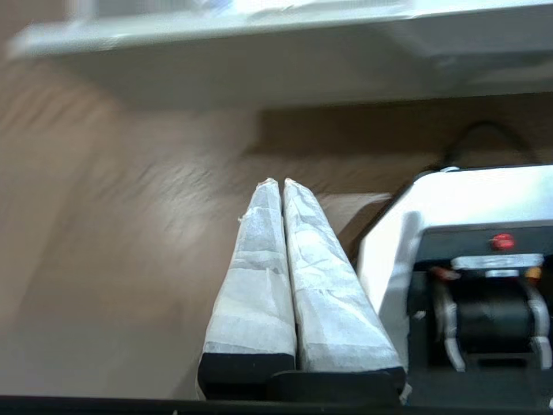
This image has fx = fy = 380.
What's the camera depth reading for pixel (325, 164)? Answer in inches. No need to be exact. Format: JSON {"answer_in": 36}
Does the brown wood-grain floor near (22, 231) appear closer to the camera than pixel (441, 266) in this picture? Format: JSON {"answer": false}
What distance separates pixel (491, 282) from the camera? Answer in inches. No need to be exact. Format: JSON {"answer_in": 26}
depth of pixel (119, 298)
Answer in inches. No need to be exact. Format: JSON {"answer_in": 36}
